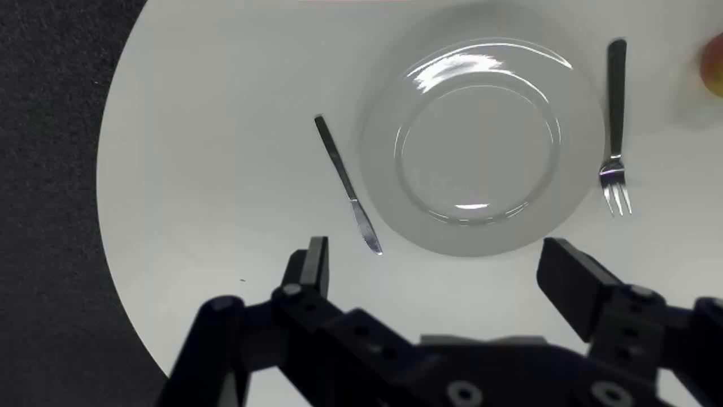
### Checking: how far is the apple at pixel x=714, y=64 from my camera right now? (Unit: centimeters) Round it.
Roughly 34 centimetres from the viewpoint.

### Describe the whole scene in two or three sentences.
A pale plate sits on a white table with a curved edge, with a black-handled knife to its left and a black-handled fork to its right. Part of a round, reddish-orange object shows at the right edge, and dark flooring is visible on the left. The black fingers of a gripper reach in from the bottom of the view.

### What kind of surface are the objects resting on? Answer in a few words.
A white, rounded tabletop

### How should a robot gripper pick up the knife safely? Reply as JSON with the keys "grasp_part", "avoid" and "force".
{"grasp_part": "black handle", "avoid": "metal blade", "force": "gentle but firm"}

